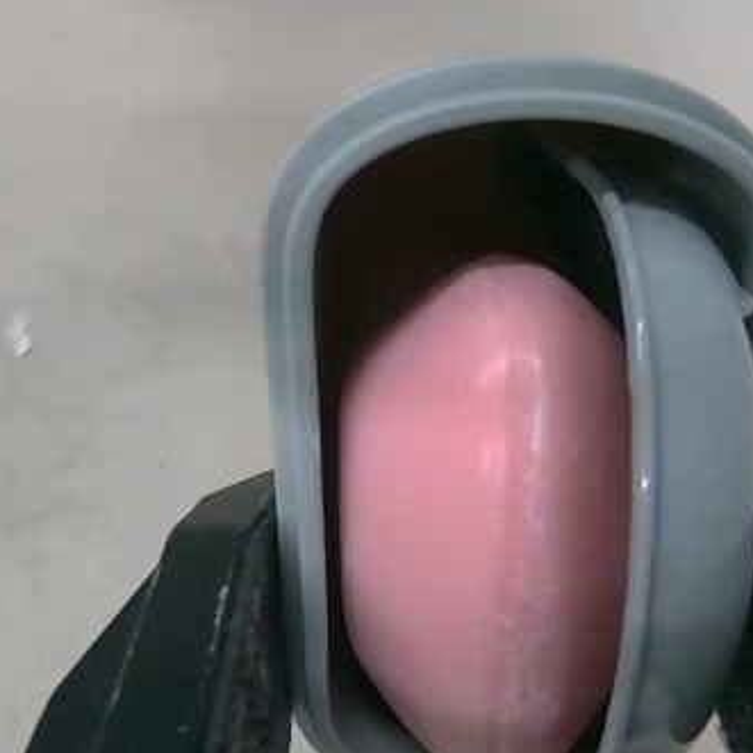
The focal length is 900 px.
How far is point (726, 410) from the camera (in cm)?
6.4
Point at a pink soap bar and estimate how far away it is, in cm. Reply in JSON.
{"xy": [487, 408], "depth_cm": 6.3}
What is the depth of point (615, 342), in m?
0.067
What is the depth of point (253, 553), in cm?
7.2
